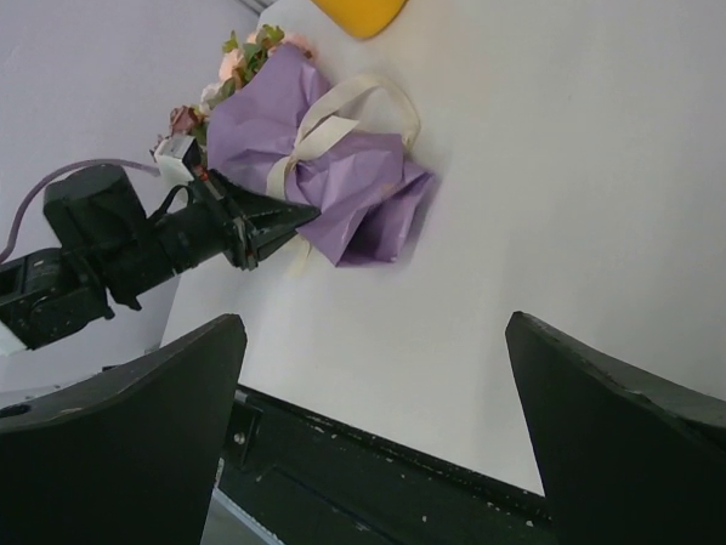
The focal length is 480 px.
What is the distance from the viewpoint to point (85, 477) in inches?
2.78

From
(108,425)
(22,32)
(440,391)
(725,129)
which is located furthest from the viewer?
(22,32)

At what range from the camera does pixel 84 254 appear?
414 mm

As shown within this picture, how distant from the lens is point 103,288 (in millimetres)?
430

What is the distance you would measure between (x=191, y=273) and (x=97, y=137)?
274mm

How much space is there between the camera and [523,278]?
37.9 cm

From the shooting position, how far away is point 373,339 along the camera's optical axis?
1.574 ft

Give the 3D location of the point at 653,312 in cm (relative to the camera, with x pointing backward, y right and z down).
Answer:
(-30.5, 19.3, 2.6)

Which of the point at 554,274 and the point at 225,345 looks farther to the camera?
the point at 554,274

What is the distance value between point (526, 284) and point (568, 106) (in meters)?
0.16

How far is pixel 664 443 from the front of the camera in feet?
0.22

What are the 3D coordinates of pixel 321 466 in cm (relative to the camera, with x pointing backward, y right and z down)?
(-47.1, -4.2, 19.2)

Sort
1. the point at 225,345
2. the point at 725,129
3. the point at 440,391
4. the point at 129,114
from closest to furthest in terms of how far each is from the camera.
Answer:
the point at 225,345 → the point at 725,129 → the point at 440,391 → the point at 129,114

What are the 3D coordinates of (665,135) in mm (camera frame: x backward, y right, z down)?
(-330, 219, -99)

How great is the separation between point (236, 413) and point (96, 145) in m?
0.53

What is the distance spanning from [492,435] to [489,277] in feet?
0.42

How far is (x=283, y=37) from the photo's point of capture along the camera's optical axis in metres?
0.68

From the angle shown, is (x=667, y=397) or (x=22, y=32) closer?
(x=667, y=397)

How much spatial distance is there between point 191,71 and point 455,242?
724 millimetres

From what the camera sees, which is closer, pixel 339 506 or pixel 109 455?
pixel 109 455

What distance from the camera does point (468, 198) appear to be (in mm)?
442

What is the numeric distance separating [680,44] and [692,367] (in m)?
0.24

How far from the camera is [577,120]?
0.38 meters
